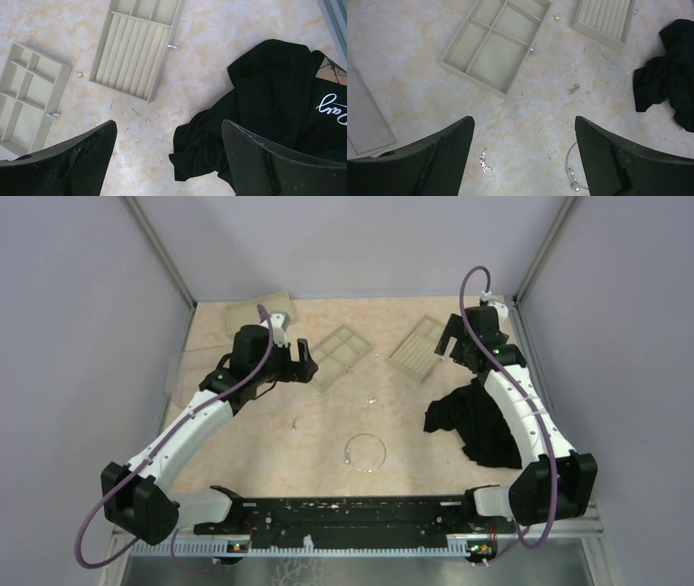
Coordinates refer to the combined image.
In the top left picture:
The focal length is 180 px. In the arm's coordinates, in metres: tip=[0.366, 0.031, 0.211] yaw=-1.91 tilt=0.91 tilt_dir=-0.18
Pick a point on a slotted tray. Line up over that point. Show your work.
Slotted tray: at (135, 45)
Where the gripper would land: (190, 111)
Offset right in the image ≈ -0.105 m
Offset up in the image ≈ 0.128 m
Image right, in the arm's axes = (cos(yaw), sin(yaw)) = (cos(-1.91), sin(-1.91)) = (-0.333, -0.943)
Image up, in the arm's axes = (-sin(yaw), cos(yaw)) = (0.943, -0.333)
Move = offset right × image right + offset up × image up = -0.105 × (-0.333, -0.943) + 0.128 × (0.943, -0.333) = (0.156, 0.056) m
New position = tip + move = (0.366, 0.031) + (0.156, 0.056) = (0.522, 0.087) m
Distance to move = √(0.156² + 0.056²) = 0.166 m
Lined up already (within 0.02 m)? 0.166 ≥ 0.02, so no
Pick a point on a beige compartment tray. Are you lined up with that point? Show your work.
Beige compartment tray: at (28, 93)
Where the gripper would land: (190, 111)
Offset right in the image ≈ -0.373 m
Offset up in the image ≈ 0.036 m
Image right, in the arm's axes = (cos(yaw), sin(yaw)) = (cos(-1.91), sin(-1.91)) = (-0.333, -0.943)
Image up, in the arm's axes = (-sin(yaw), cos(yaw)) = (0.943, -0.333)
Move = offset right × image right + offset up × image up = -0.373 × (-0.333, -0.943) + 0.036 × (0.943, -0.333) = (0.158, 0.340) m
New position = tip + move = (0.366, 0.031) + (0.158, 0.340) = (0.524, 0.371) m
Distance to move = √(0.158² + 0.340²) = 0.375 m
Lined up (within 0.02 m)? 0.375 ≥ 0.02, so no
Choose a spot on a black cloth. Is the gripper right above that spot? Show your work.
Black cloth: at (278, 110)
Where the gripper would land: (190, 111)
Offset right in the image ≈ 0.141 m
Offset up in the image ≈ 0.006 m
Image right, in the arm's axes = (cos(yaw), sin(yaw)) = (cos(-1.91), sin(-1.91)) = (-0.333, -0.943)
Image up, in the arm's axes = (-sin(yaw), cos(yaw)) = (0.943, -0.333)
Move = offset right × image right + offset up × image up = 0.141 × (-0.333, -0.943) + 0.006 × (0.943, -0.333) = (-0.041, -0.135) m
New position = tip + move = (0.366, 0.031) + (-0.041, -0.135) = (0.325, -0.104) m
Distance to move = √((-0.041)² + (-0.135)²) = 0.141 m
Lined up (within 0.02 m)? 0.141 ≥ 0.02, so no
